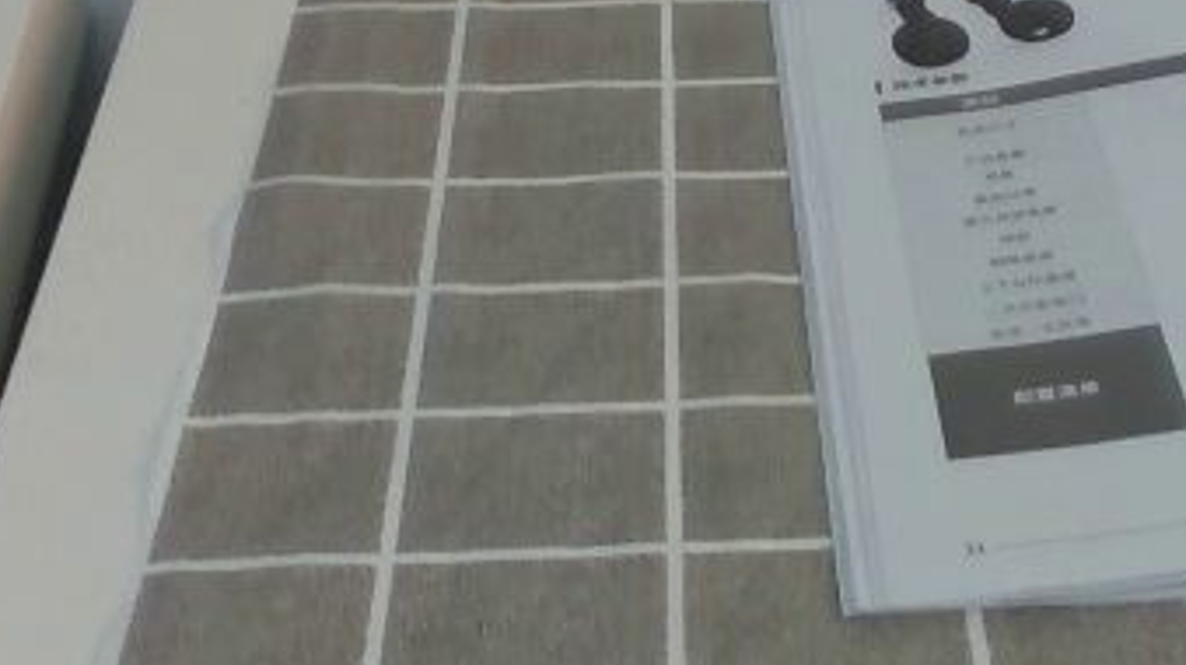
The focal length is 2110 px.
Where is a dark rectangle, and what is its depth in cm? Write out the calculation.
Location: (1114, 383)
Edge pixels: (939, 409), (1175, 378)
Apparent size = √((1175 - 939)² + (409 - 378)²) = 238 px
Actual size ≈ 4.4 cm
Depth = focal length · actual size / apparent size = 2110 · 4.4 / 238 = 39.0 cm
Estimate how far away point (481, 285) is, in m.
0.428
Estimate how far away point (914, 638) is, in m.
0.343
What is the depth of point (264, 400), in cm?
40.0
